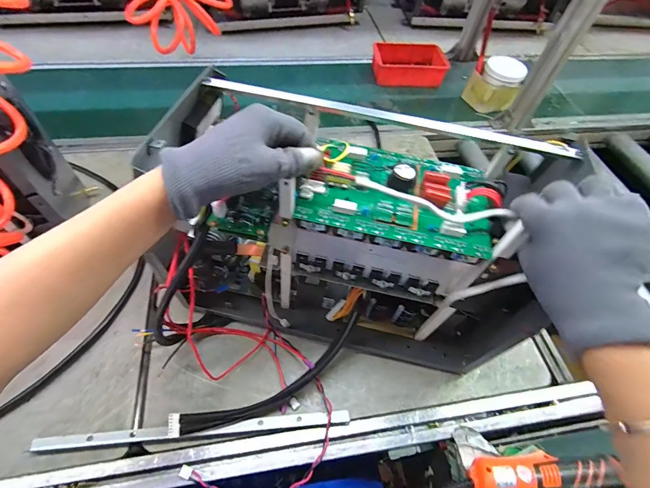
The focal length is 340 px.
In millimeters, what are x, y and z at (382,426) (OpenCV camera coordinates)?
(80, 255, 474)

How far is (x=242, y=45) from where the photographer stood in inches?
41.07

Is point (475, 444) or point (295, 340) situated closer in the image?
point (475, 444)

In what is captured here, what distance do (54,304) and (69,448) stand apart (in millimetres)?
316

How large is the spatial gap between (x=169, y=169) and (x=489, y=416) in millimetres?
524

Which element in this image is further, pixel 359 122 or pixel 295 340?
pixel 359 122

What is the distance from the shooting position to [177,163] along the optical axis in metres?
0.253

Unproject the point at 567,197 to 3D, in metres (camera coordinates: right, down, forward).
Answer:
(0.197, -0.037, 0.283)

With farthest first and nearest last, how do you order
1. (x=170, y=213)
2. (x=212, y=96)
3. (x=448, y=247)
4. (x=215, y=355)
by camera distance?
1. (x=215, y=355)
2. (x=212, y=96)
3. (x=448, y=247)
4. (x=170, y=213)

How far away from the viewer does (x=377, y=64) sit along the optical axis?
3.177ft

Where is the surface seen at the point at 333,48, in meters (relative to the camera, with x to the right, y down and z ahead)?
(0.024, -0.613, 1.082)

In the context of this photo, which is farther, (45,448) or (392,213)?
(45,448)

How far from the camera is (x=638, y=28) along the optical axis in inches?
55.27

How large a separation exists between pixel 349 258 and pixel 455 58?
935mm

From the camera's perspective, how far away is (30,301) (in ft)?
0.742

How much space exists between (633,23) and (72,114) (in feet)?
6.585

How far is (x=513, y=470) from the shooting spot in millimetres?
398

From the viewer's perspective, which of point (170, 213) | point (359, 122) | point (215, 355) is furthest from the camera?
point (359, 122)

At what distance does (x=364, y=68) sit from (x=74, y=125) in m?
0.791

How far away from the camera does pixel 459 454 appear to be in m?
0.435

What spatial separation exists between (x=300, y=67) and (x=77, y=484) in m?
0.985

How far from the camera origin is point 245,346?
1.681 feet

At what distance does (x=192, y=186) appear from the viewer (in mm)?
248
